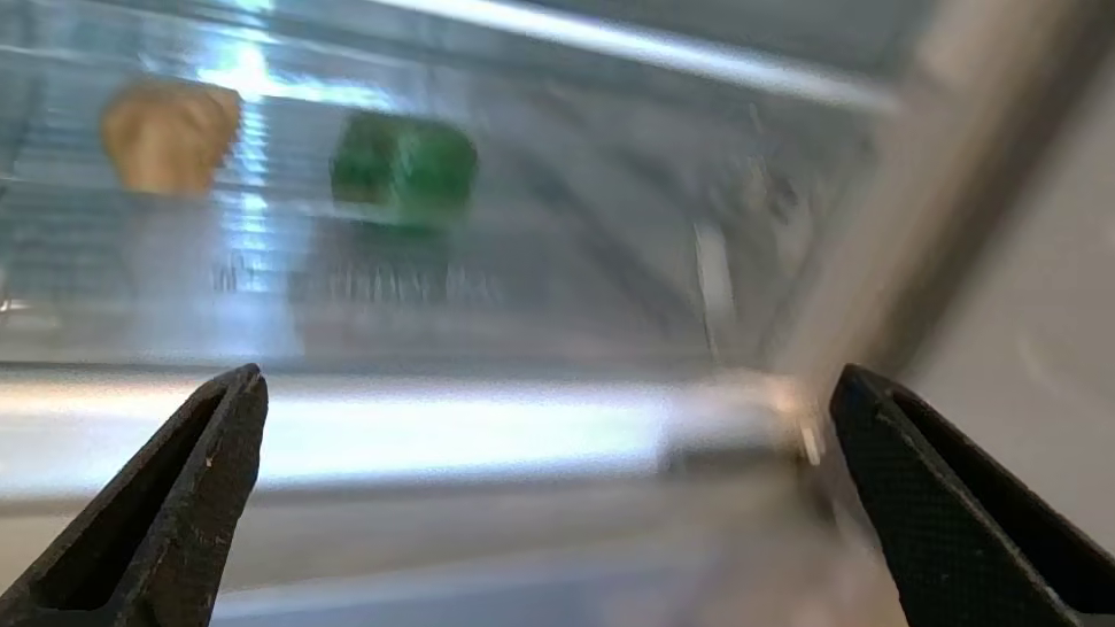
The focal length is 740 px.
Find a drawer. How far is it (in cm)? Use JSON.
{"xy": [43, 284], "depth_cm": 27.6}
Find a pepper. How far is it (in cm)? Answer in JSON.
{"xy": [403, 169], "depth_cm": 29.6}
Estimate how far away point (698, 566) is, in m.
0.382
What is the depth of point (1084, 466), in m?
0.272
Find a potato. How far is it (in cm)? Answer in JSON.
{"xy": [169, 133], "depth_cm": 26.1}
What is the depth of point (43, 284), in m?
0.276
